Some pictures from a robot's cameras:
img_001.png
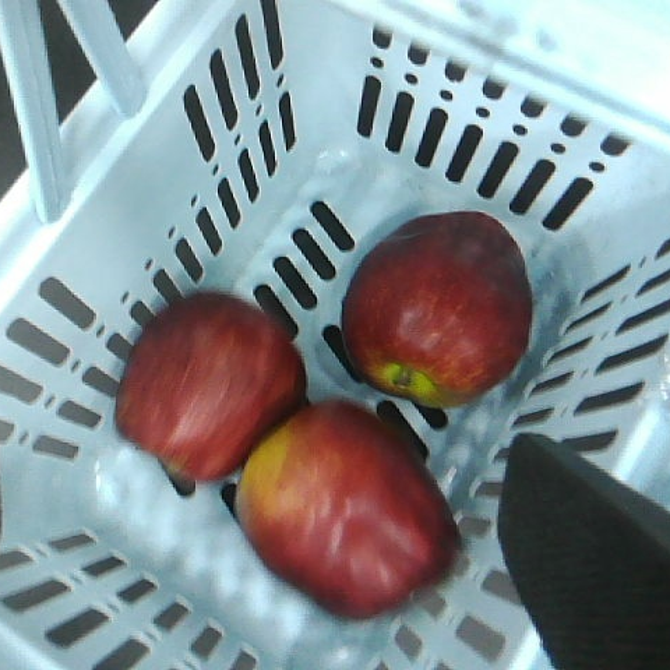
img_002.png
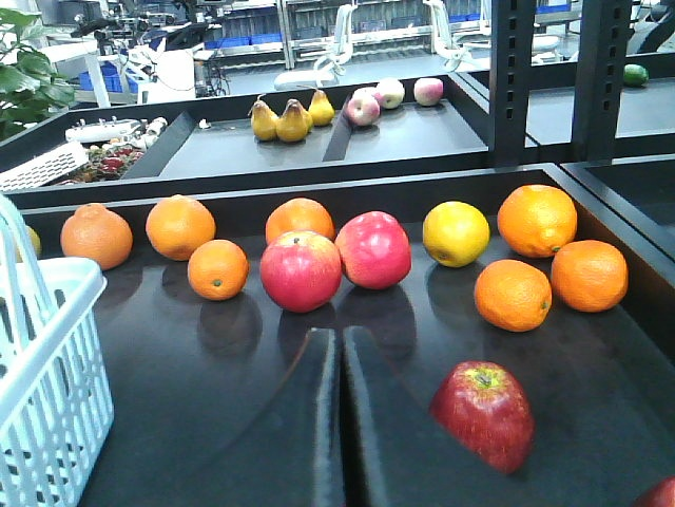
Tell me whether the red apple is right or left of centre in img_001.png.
left
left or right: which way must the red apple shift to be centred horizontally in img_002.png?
left
